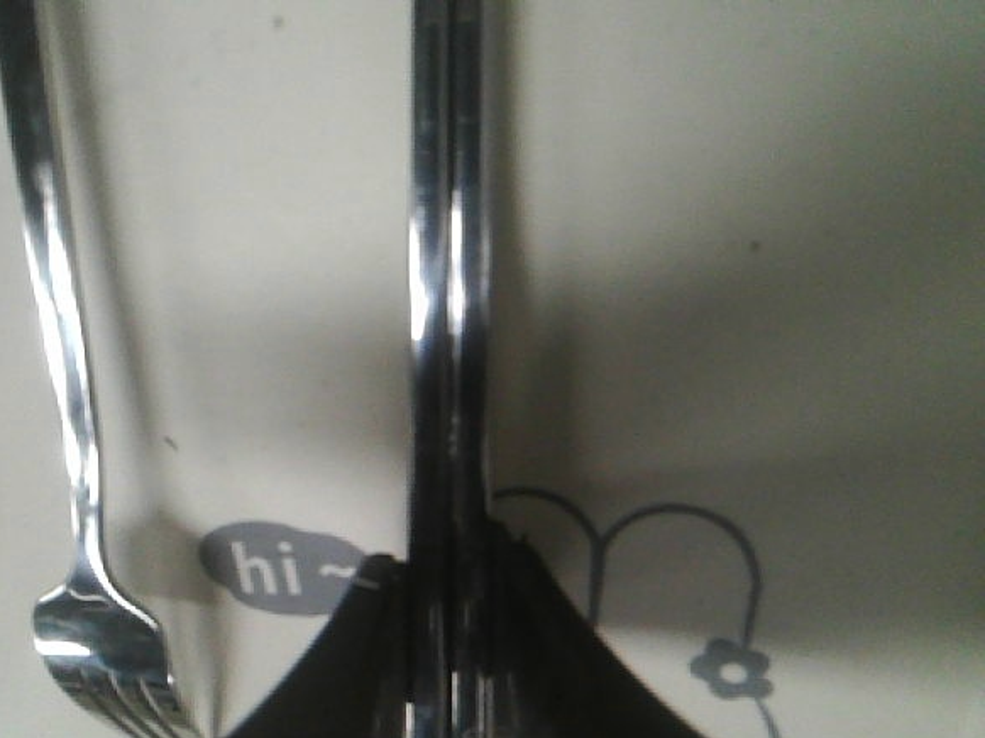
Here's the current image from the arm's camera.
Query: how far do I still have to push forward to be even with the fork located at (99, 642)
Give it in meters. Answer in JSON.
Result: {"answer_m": 0.012}
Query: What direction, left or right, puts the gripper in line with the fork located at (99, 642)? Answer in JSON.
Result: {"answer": "left"}
